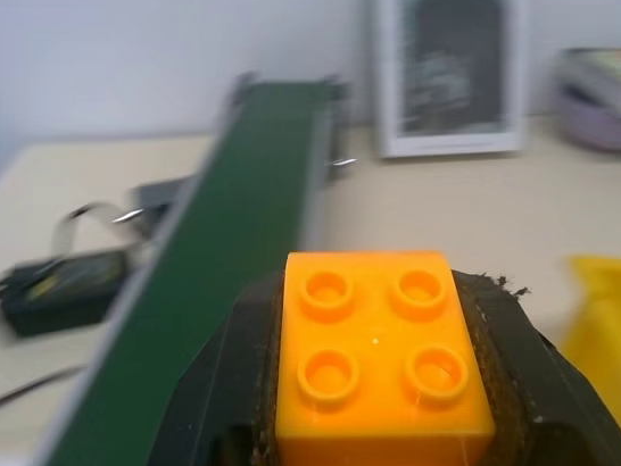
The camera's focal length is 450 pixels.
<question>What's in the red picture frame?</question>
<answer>The frame is white, not red, and it holds a blurry dark picture with a lighter patch in it.</answer>
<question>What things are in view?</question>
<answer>An orange block with round studs in dark gripper fingers, a green conveyor belt, a white picture frame, a black box with a cable, a yellow object, and a purplish rounded object at the right edge.</answer>
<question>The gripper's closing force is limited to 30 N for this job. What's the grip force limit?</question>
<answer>The closing force limit is 30 N.</answer>
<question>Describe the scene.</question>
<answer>Dark gripper fingers hold a bright orange studded block close to the camera. Behind it, a green conveyor belt runs across a pale tabletop, with a black box and cables to its left. A white picture frame stands near the wall, and part of a yellow object shows at the right.</answer>
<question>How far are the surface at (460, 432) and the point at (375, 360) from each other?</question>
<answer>16 mm</answer>
